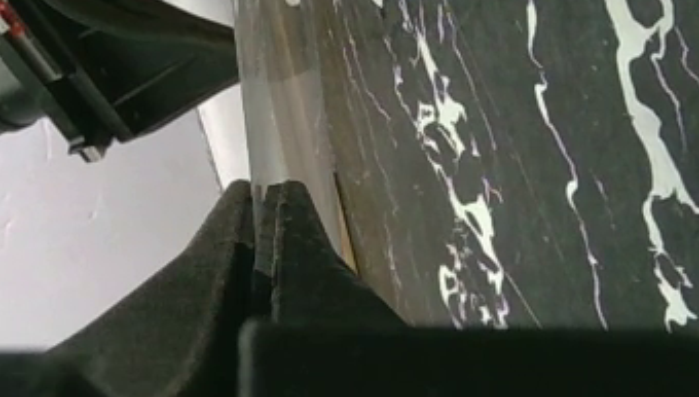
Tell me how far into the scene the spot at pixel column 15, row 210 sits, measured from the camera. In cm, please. 87.0 cm.
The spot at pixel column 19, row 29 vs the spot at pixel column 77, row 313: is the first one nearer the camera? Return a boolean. True
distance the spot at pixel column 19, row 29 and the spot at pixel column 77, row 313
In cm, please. 55.8 cm.
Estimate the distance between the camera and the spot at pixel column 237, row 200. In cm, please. 13.1 cm.
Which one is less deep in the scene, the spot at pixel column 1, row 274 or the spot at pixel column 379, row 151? The spot at pixel column 379, row 151.
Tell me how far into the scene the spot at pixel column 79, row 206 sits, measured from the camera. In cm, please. 88.7 cm.
